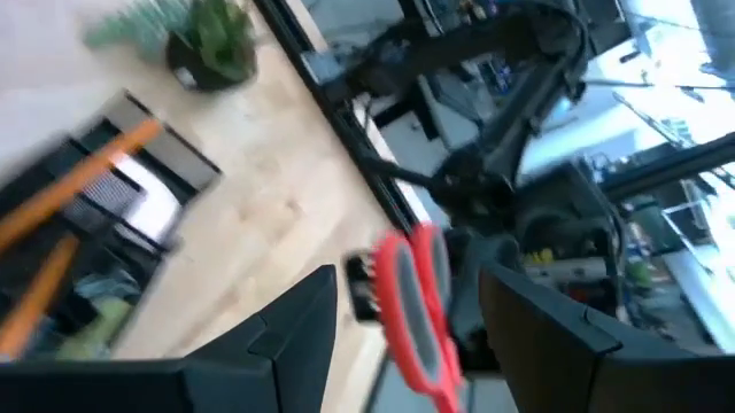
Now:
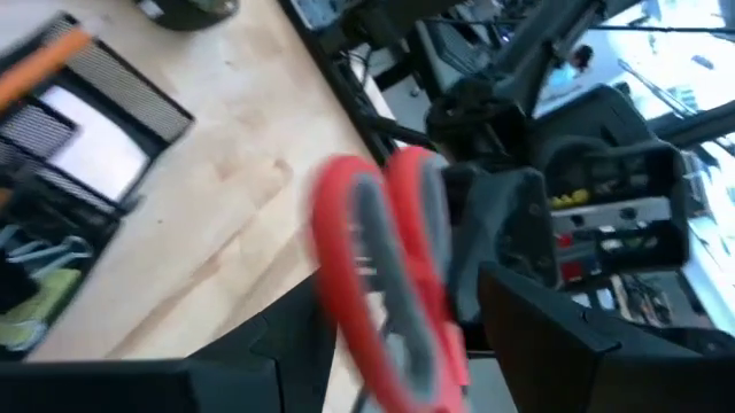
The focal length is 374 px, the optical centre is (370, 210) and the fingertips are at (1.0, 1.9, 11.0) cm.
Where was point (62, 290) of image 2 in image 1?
[114, 320]
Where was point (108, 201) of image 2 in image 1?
[153, 243]
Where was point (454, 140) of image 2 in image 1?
[452, 200]
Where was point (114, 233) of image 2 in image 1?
[155, 269]
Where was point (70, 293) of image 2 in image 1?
[121, 322]
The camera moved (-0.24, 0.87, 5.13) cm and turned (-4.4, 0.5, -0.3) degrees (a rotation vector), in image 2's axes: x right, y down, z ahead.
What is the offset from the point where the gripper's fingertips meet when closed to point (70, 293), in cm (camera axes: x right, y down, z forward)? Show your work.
Same point in image 1: (121, 322)
Lens distortion: small
Corrected for the turn = (121, 322) rotated by (4.4, -0.5, 0.3) degrees = (121, 291)
Shift in x = 121 - 70 = 51 px
Pixels from centre = 121 - 370 = -249 px
Depth = (focal length * move right - pixels from centre * move ahead) / shift = (374 * (-0.24) - (-249) * 5.13) / 51 = (-89.76 - (-1277.37)) / 51 = 1187.61 / 51 = 23.3 cm
Right of the camera: about -19.0 cm
Down from the camera: about 5.3 cm
Offset = (right, down, depth) - fingertips = (-19.0, 5.3, 23.3) - (1.0, 1.9, 11.0) = (-20.0, 3.4, 12.3) cm
Between the fingers? no
